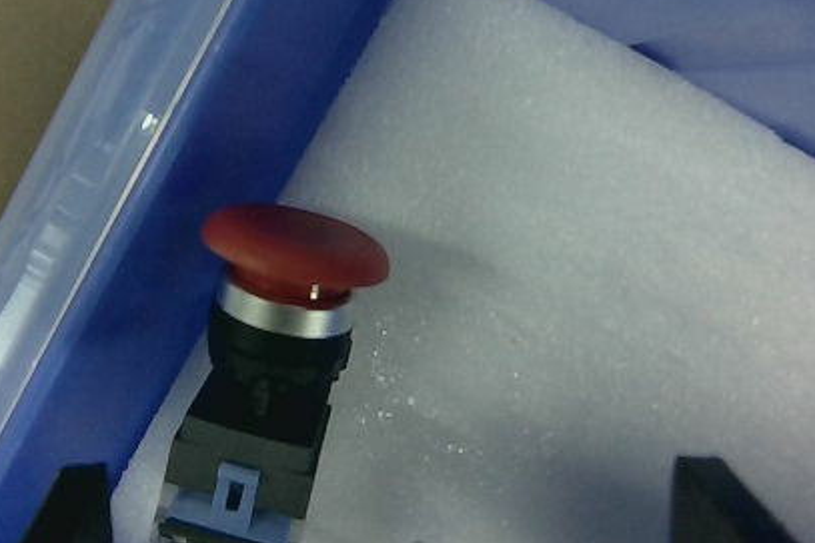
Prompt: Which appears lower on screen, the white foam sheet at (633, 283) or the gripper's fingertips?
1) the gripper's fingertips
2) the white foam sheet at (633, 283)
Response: 1) the gripper's fingertips

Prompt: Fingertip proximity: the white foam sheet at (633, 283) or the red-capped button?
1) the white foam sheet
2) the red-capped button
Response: 2) the red-capped button

